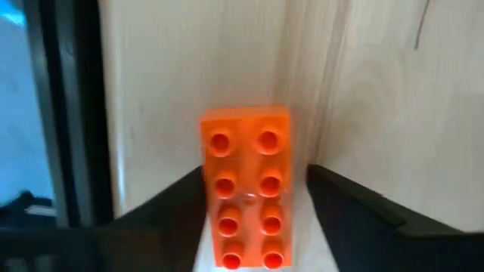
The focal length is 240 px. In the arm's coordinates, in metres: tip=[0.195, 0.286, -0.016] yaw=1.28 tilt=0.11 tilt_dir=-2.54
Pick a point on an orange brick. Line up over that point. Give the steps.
Orange brick: at (246, 190)
Where the gripper would land: (264, 174)
Offset right in the image ≈ -0.007 m
Offset up in the image ≈ 0.006 m (as if seen from straight overhead; perspective puts the point's pixel below the landing spot)
Image right, in the arm's axes = (cos(yaw), sin(yaw)) = (cos(1.28), sin(1.28)) = (0.287, 0.958)
Image up, in the arm's axes = (-sin(yaw), cos(yaw)) = (-0.958, 0.287)
Move = offset right · image right + offset up · image up = -0.007 · (0.287, 0.958) + 0.006 · (-0.958, 0.287) = (-0.008, -0.005) m
Target = tip + move = (0.195, 0.286) + (-0.008, -0.005) = (0.187, 0.281) m
Distance to move = √((-0.008)² + (-0.005)²) = 0.009 m
Lined up to begin with (within 0.02 m)? 0.009 < 0.02, so yes
